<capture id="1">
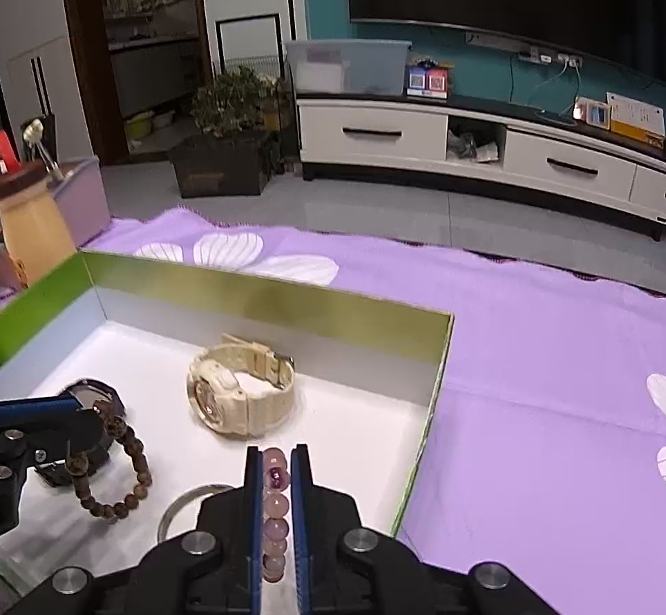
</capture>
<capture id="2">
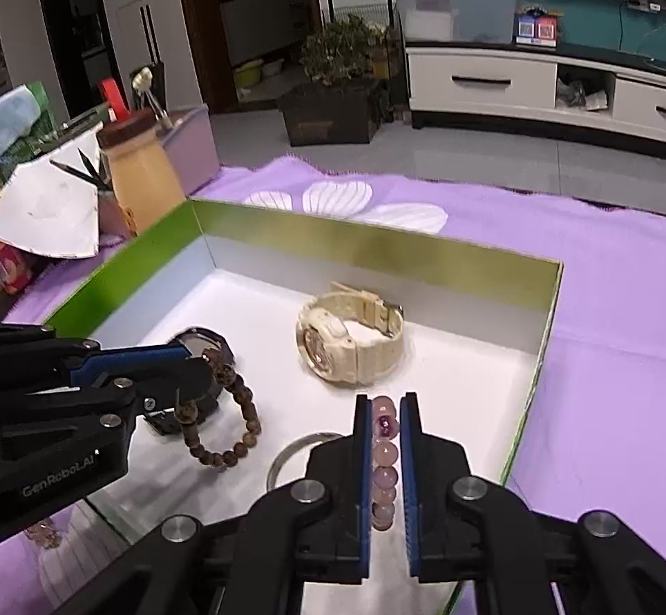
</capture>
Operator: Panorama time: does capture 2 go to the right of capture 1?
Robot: No
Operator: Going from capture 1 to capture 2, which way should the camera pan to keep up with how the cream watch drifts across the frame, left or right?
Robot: Right
